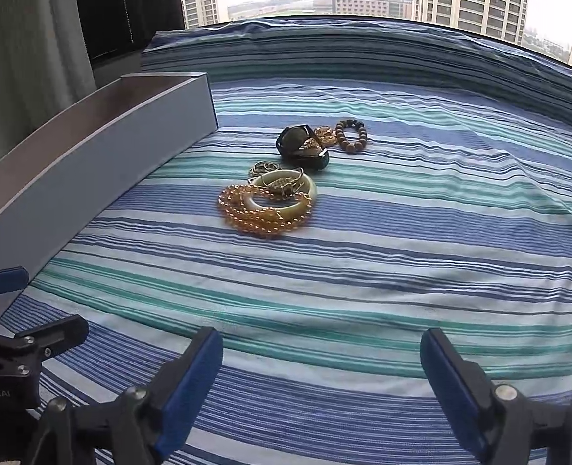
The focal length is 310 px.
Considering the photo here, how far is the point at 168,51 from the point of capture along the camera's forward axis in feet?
2.223

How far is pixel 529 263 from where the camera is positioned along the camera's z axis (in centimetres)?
23.3

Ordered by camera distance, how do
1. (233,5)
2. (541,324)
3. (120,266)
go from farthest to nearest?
(233,5) > (120,266) > (541,324)

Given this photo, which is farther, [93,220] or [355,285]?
[93,220]

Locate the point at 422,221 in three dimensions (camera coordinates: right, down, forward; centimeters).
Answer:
(13.9, -1.3, 29.0)

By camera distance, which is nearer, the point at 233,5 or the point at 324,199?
the point at 324,199

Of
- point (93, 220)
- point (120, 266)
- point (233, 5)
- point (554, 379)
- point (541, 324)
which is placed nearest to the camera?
point (554, 379)

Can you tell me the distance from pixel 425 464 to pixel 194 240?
11.08 inches

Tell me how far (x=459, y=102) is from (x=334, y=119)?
287 millimetres

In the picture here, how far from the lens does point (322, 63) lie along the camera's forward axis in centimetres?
61.2

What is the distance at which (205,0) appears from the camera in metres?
0.705

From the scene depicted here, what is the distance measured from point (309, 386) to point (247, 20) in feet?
2.555

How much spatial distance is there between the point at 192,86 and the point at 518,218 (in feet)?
1.536

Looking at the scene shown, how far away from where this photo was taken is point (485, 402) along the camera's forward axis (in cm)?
5.9

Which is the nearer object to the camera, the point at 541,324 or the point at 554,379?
the point at 554,379

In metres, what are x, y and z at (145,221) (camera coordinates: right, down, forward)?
(-0.167, -0.014, 0.335)

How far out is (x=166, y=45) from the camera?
68.2cm

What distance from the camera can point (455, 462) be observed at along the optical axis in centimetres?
13.4

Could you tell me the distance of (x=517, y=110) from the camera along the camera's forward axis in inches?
19.33

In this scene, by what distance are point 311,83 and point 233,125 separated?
0.758 feet

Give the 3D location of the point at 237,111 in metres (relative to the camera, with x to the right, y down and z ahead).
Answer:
(-0.092, -0.221, 0.523)

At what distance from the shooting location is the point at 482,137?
15.78 inches

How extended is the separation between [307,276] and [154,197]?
0.761 feet
